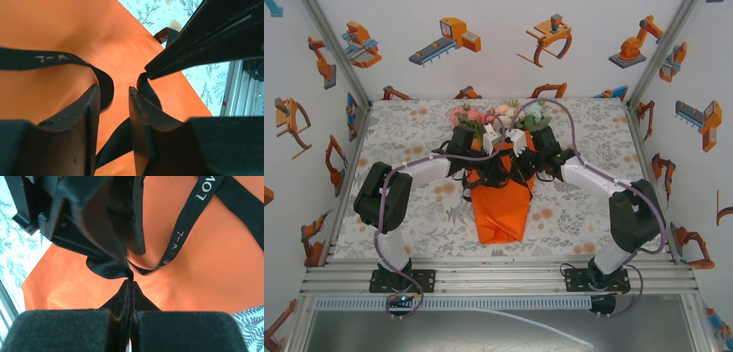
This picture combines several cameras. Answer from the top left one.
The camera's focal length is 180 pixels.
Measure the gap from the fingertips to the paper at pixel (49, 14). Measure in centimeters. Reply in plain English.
Straight-line range from the fingertips to the paper at pixel (49, 14): 8.9 cm.
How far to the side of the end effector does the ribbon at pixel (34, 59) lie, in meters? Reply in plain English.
The side-to-side move that centers the gripper on the ribbon at pixel (34, 59) is 0.070 m left.
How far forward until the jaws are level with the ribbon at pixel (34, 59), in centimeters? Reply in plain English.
Along the gripper's pointing direction, the ribbon at pixel (34, 59) lies ahead of the fingertips by 2.6 cm.
